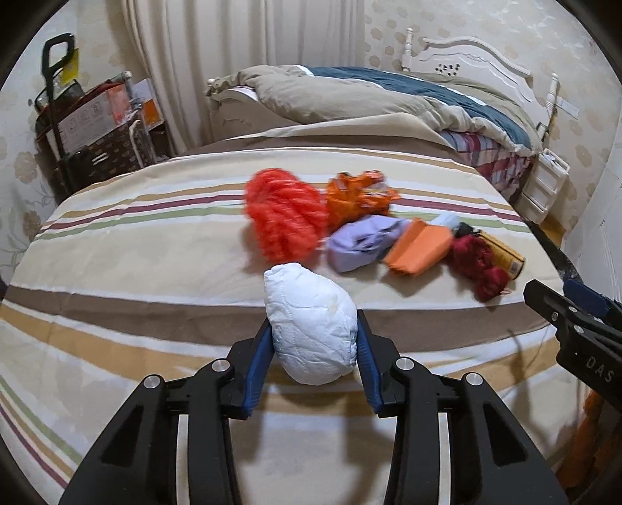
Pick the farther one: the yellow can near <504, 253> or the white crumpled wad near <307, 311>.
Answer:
yellow can
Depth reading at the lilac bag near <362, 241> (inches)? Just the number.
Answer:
6.2
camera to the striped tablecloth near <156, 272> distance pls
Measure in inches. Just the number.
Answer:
6.3
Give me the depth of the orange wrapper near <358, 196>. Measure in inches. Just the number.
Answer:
6.8
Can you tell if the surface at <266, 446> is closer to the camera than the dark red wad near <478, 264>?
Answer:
yes
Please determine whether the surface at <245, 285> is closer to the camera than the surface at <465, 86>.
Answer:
yes
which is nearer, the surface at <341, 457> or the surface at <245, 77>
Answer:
surface at <341, 457>
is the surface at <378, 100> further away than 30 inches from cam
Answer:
no
